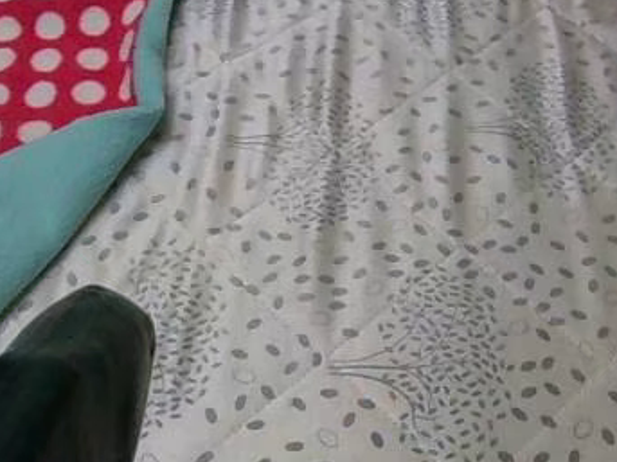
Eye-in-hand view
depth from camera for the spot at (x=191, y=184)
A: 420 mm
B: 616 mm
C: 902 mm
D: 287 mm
A
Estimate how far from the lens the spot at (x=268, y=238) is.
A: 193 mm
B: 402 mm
B
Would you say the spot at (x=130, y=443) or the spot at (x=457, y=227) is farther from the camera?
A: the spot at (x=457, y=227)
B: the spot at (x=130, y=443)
A
